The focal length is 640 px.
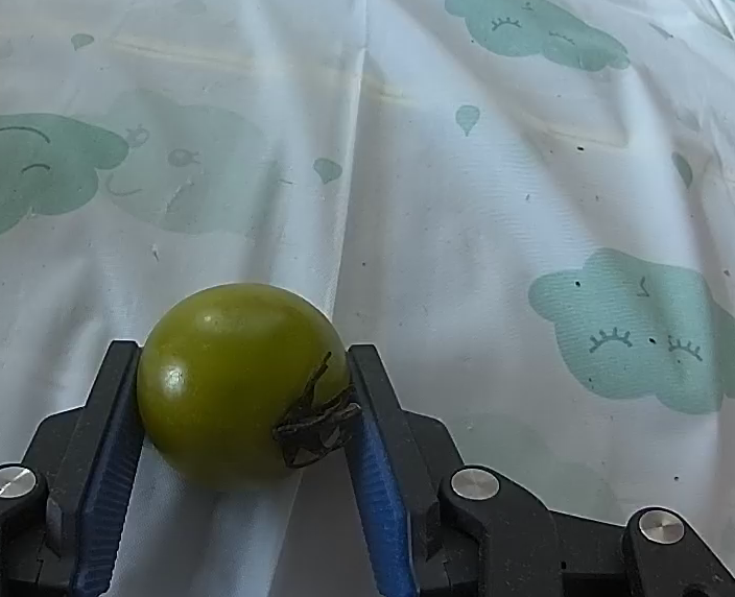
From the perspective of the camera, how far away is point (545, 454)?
133 mm

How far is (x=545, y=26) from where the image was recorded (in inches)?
8.57

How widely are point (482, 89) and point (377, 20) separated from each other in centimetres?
4.6

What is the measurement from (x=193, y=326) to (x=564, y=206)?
0.11 metres

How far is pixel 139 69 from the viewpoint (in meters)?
0.17

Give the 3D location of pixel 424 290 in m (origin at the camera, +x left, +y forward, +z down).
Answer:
(-0.013, 0.150, -0.002)

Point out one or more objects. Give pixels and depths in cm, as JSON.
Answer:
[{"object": "green tomato", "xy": [236, 376], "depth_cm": 9.9}]

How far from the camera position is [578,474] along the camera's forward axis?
0.13 m

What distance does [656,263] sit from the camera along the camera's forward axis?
0.16m

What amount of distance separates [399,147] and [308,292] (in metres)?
0.05

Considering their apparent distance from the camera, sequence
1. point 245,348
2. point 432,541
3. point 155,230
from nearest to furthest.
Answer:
1. point 432,541
2. point 245,348
3. point 155,230

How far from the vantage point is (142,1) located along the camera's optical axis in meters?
0.19

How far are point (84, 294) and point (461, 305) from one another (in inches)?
3.39

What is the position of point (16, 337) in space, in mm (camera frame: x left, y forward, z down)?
(75, 125, 11)

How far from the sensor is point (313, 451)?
0.344 ft

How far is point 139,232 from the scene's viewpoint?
0.14 meters

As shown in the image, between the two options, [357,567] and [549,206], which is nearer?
[357,567]

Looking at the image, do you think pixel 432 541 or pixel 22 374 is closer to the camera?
pixel 432 541
